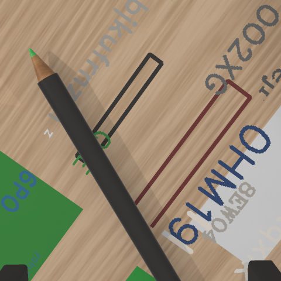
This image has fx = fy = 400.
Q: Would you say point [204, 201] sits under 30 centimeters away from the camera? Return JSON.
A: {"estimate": true}
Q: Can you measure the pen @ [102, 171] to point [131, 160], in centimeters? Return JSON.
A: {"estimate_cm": 1.4}
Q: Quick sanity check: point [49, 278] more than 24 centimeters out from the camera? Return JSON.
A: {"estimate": false}
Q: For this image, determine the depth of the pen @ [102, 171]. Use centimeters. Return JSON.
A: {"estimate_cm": 15.2}
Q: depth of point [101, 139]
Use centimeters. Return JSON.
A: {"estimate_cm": 16.0}
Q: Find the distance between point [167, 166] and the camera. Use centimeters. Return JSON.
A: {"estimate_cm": 16.1}
